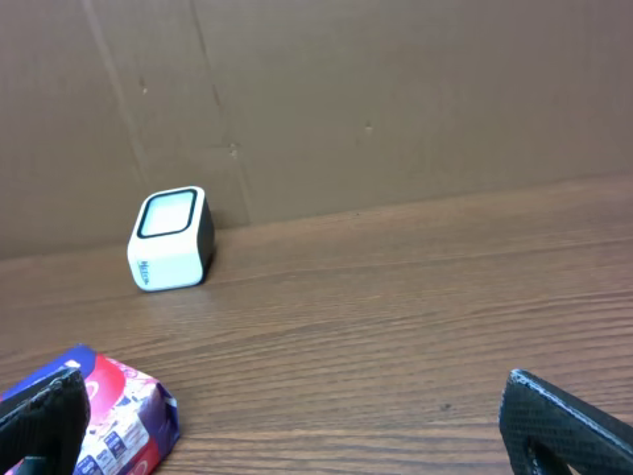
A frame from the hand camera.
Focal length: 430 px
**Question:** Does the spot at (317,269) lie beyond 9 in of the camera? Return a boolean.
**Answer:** True

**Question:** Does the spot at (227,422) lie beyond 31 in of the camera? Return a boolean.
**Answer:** False

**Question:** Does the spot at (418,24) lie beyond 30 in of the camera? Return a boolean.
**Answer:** False

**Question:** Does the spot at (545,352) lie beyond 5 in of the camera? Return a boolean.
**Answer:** True

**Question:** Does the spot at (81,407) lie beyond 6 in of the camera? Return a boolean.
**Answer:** False

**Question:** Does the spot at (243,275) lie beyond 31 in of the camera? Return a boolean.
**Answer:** False

